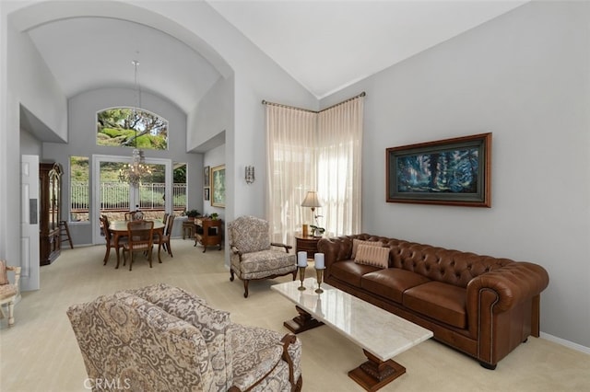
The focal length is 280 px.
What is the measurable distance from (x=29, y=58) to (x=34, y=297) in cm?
363

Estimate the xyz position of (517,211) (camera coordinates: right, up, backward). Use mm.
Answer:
(2350, -161, -2924)

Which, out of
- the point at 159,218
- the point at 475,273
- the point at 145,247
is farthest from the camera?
the point at 159,218

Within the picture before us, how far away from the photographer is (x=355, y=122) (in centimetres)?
477

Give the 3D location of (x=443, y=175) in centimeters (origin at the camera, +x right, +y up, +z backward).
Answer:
(190, 26, -354)

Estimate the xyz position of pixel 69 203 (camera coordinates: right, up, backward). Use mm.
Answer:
(-5907, -205, -7258)

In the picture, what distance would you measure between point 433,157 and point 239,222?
2962 millimetres

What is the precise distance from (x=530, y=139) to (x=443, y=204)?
3.62ft

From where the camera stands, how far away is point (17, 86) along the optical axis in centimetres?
380

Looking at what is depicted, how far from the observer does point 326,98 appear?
559 cm

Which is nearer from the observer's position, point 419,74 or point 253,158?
point 419,74

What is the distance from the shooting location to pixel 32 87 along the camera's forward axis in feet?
14.5

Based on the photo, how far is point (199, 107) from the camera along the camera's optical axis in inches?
285

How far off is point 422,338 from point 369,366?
489 mm

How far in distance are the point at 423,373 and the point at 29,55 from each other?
660 cm

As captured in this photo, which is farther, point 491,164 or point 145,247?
point 145,247

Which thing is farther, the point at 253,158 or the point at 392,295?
the point at 253,158

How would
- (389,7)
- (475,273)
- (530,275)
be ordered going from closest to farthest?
1. (530,275)
2. (475,273)
3. (389,7)

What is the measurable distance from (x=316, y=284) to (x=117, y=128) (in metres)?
7.64

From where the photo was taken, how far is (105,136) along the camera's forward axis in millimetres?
7637

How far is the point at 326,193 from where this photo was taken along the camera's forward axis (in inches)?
212

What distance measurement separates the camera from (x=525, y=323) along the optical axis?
2547 mm

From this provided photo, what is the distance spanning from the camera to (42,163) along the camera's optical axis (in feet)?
18.2
